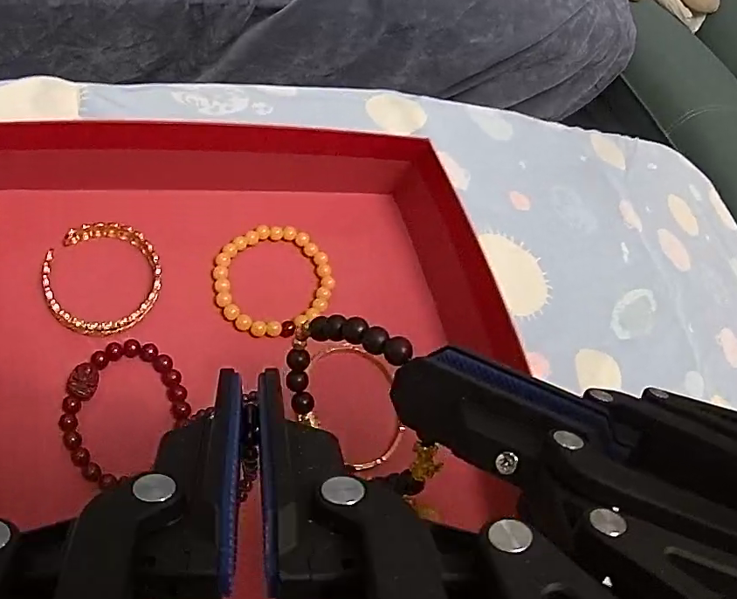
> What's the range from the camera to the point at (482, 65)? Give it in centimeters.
The point at (482, 65) lies at roughly 88.9 cm from the camera.
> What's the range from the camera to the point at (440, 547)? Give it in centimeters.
The point at (440, 547) lies at roughly 7.8 cm from the camera.
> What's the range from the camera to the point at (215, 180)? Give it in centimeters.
The point at (215, 180) lies at roughly 26.8 cm from the camera.
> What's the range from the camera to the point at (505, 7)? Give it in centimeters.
The point at (505, 7) lies at roughly 82.8 cm from the camera.
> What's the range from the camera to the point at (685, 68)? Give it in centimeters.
The point at (685, 68) lies at roughly 102.8 cm from the camera.
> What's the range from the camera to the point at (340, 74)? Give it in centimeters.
The point at (340, 74) lies at roughly 80.4 cm from the camera.
